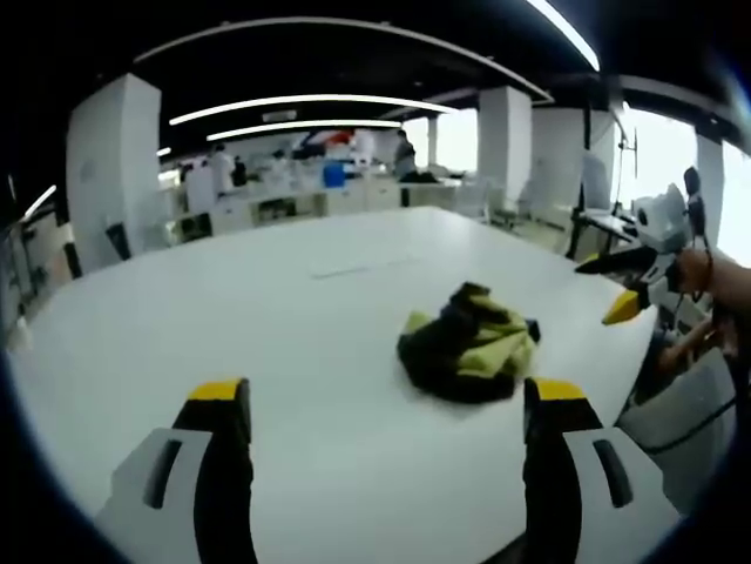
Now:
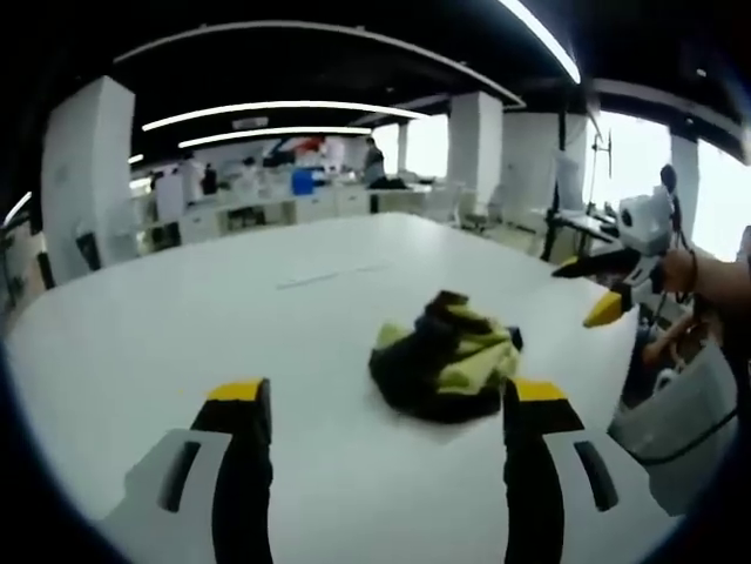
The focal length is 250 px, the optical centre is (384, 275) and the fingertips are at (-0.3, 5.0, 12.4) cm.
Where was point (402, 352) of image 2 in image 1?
[427, 337]
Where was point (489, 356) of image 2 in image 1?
[506, 344]
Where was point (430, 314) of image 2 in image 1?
[454, 304]
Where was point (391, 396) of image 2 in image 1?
[416, 378]
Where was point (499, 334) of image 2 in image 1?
[517, 324]
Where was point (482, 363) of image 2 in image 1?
[499, 350]
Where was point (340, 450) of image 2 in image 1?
[366, 425]
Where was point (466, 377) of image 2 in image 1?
[484, 362]
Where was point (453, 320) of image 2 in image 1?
[474, 309]
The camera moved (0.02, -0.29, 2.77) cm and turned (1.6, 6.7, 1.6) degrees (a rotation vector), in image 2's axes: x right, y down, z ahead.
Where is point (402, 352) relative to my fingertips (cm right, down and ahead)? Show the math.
Match in image 1: (427, 337)
Lens distortion: small
Corrected for the turn = (427, 337) rotated by (-1.6, -6.7, -1.6) degrees = (399, 343)
Disparity in y = 343 - 352 = -9 px, too small to triangulate
Estimated depth ≈ 25.5 cm
Right of the camera ≈ 1.9 cm
Down from the camera ≈ 8.1 cm
Offset = (right, down, depth) - fingertips = (1.9, 8.1, 25.5) - (-0.3, 5.0, 12.4) = (2.2, 3.1, 13.1) cm
Is that point where the fingertips would close? no
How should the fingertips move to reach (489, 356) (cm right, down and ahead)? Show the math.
Match in image 1: (506, 344)
Lens distortion: too large to triangulate
Estimated depth ≈ 24.7 cm
Right of the camera ≈ 11.6 cm
Down from the camera ≈ 9.0 cm
Offset = (right, down, depth) - fingertips = (11.6, 9.0, 24.7) - (-0.3, 5.0, 12.4) = (11.9, 4.0, 12.3) cm
Is that point where the fingertips would close? no
